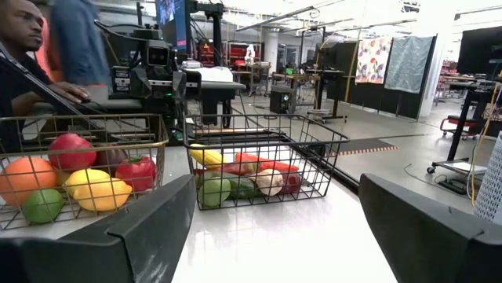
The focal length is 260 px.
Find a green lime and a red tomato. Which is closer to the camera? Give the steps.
Green lime: pixel (41, 207), depth ≈ 36.4 cm
Red tomato: pixel (74, 161), depth ≈ 41.0 cm
Compare the depths: 36.4 < 41.0
Closer: green lime
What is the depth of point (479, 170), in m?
2.44
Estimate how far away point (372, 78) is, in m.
5.29
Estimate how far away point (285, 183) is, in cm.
46.4
